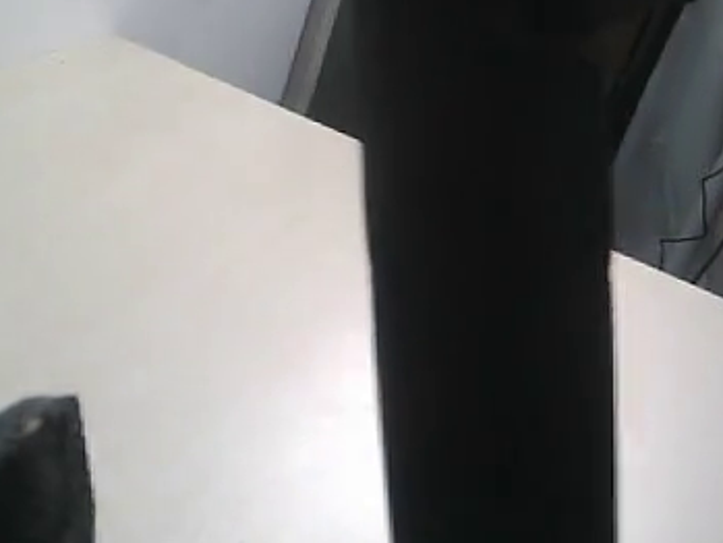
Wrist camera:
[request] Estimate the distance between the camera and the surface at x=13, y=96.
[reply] 77.6 cm
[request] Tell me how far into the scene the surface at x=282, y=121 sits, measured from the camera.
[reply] 89.5 cm
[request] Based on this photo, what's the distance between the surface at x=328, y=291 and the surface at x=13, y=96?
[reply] 29.8 cm
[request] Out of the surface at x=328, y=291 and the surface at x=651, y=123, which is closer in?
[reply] the surface at x=328, y=291
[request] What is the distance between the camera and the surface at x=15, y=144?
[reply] 71.3 cm
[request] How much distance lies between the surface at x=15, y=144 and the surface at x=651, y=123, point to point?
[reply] 140.0 cm
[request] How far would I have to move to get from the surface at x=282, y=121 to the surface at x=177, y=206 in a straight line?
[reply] 21.7 cm
